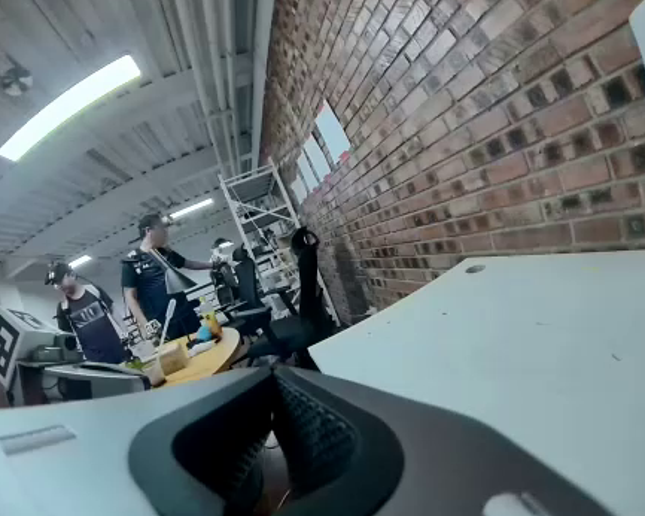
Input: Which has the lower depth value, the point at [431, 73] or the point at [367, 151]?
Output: The point at [431, 73]
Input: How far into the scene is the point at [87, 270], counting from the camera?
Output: 309.8 centimeters
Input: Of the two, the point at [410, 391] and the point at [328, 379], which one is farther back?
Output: The point at [410, 391]
